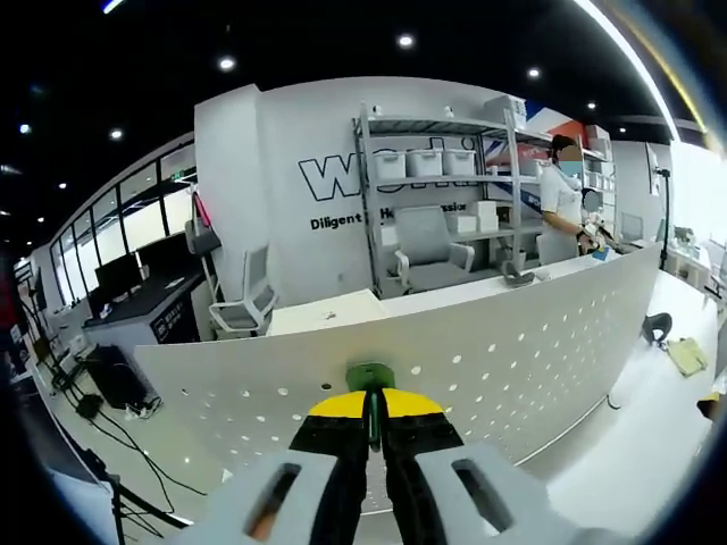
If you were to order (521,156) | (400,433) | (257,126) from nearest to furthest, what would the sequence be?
(400,433) < (257,126) < (521,156)

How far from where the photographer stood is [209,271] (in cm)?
203.1

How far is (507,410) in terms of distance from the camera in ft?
0.56

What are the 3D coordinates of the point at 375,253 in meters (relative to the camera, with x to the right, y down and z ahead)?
(0.053, -0.229, 2.252)

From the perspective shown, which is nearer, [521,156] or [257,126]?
[257,126]

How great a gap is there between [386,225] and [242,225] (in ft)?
4.52

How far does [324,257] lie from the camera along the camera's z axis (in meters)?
2.53

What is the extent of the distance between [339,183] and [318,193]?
0.768ft

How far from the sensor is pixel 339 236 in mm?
2490

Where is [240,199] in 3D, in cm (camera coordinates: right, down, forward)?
(-123.3, -75.1, 196.5)

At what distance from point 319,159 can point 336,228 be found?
759mm

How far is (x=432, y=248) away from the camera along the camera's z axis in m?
2.10

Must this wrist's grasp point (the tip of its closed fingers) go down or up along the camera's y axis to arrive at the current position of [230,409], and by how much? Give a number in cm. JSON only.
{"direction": "down", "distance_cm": 3.7}

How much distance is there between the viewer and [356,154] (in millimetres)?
2250

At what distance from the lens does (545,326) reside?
140 mm

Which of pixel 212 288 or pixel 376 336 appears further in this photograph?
pixel 212 288

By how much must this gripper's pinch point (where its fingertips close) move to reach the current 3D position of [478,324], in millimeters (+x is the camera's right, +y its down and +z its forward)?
(65, -24, 1)

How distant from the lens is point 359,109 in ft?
6.86

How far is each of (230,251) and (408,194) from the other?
193.8 cm

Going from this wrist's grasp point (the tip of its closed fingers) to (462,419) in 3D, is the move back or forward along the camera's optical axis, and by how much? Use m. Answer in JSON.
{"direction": "forward", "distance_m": 0.035}

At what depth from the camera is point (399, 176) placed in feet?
6.11

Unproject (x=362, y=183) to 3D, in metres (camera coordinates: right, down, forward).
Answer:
(-0.071, -0.977, 2.346)

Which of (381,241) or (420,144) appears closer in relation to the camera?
(381,241)

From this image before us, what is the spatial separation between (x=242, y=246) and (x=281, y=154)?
1.02m

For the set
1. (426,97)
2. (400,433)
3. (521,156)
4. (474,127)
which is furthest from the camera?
(521,156)

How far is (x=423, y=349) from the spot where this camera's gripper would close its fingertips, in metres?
0.03

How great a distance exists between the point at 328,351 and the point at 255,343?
39mm
